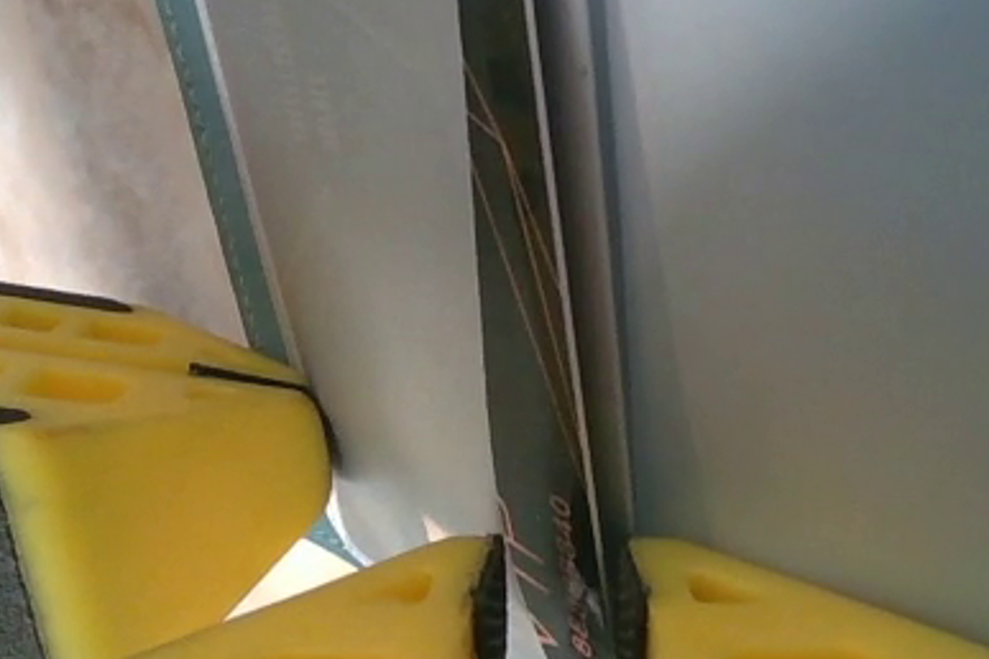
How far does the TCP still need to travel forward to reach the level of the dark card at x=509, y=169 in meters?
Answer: 0.006 meters.
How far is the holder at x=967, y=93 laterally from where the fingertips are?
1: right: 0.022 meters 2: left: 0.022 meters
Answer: 1
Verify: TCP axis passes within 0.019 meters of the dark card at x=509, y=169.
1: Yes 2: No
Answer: 2
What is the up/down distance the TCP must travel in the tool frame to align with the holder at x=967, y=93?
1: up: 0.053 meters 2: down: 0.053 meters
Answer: 1
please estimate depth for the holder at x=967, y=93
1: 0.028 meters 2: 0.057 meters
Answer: 2
